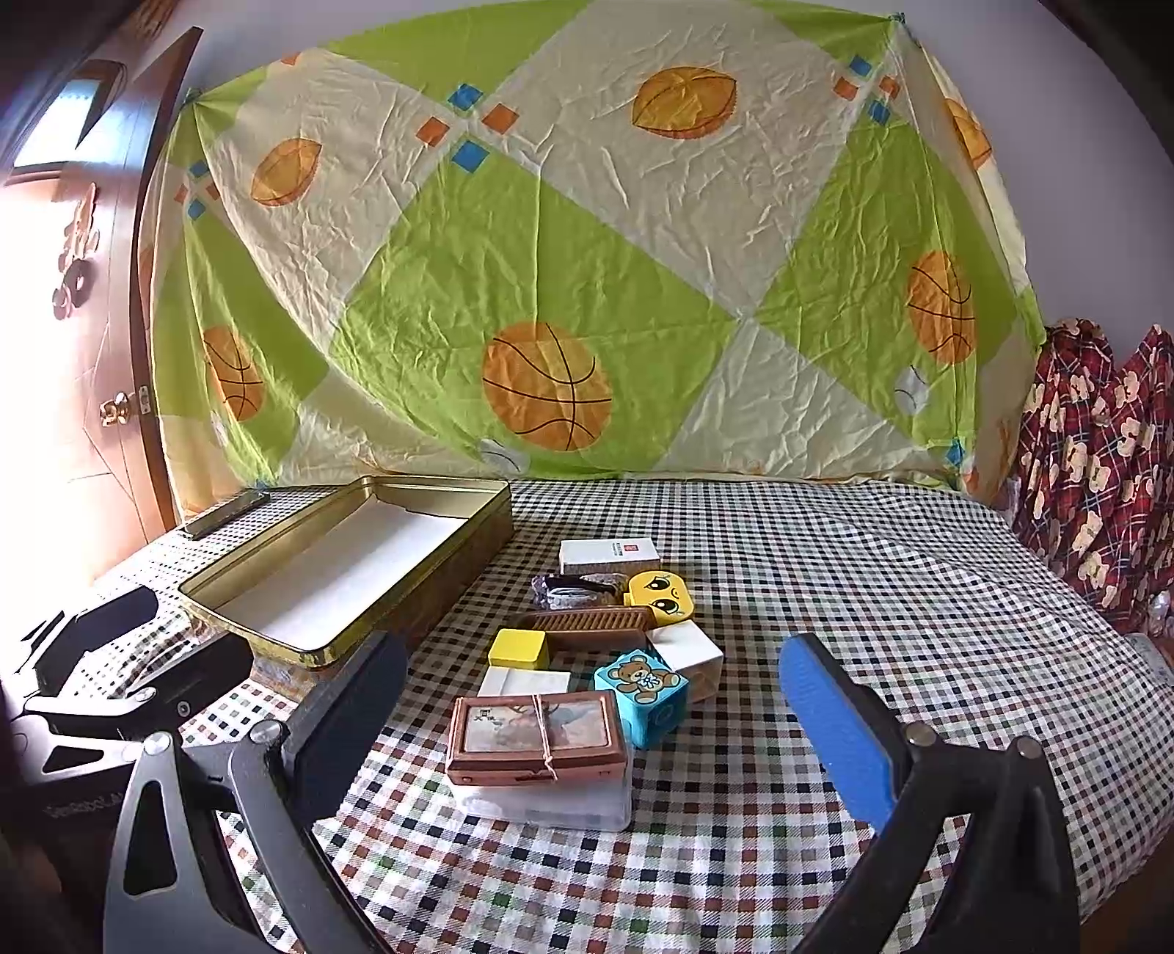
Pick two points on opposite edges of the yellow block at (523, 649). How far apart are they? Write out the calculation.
Actual size ≈ 3.4 cm
Edge pixels: (490, 647), (548, 651)
Size in the image = √((548 − 490)² + (651 − 647)²) = 58 px
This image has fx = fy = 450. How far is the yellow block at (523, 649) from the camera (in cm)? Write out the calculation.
Depth = focal length × actual size ÷ size in the image = 450 × 3.4 ÷ 58 = 26.4 cm
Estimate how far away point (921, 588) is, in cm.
31.2
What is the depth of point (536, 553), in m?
0.410
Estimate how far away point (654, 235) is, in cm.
44.6
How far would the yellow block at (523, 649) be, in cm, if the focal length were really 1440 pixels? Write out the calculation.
Depth = focal length × actual size ÷ size in the image = 1440 × 3.4 ÷ 58 = 84.4 cm
